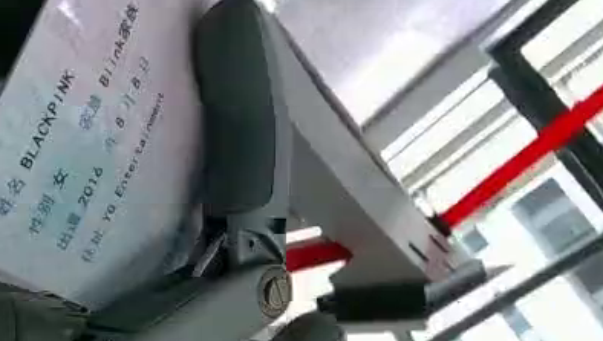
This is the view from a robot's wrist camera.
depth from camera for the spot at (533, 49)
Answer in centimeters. 358 centimeters
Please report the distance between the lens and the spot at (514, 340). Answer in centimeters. 378 centimeters
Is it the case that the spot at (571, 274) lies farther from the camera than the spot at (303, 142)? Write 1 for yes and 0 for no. 1
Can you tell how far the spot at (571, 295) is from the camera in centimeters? 362 centimeters
